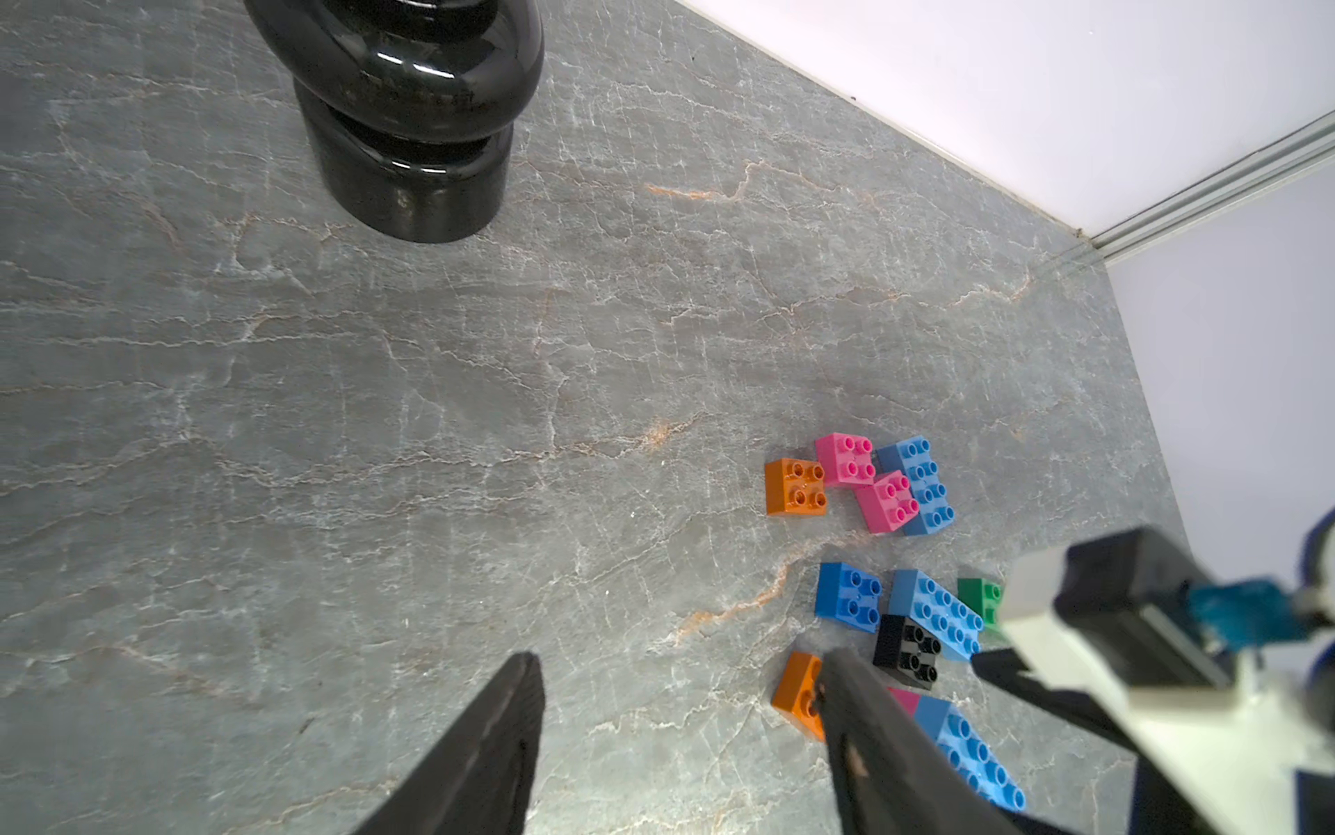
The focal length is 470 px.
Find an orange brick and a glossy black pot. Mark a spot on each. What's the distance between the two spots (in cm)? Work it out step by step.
Orange brick: pixel (795, 479), depth ≈ 29.7 cm
Glossy black pot: pixel (414, 76), depth ≈ 17.3 cm
Offset across the image ≈ 23.3 cm
Depth offset = 29.7 - 17.3 = 12.4 cm
Straight-line distance = √(offset across the image² + depth offset²) = √(23.3² + 12.4²) = 26.4 cm
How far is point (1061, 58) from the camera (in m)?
0.472
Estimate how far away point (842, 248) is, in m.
0.410
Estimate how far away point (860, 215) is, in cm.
43.5
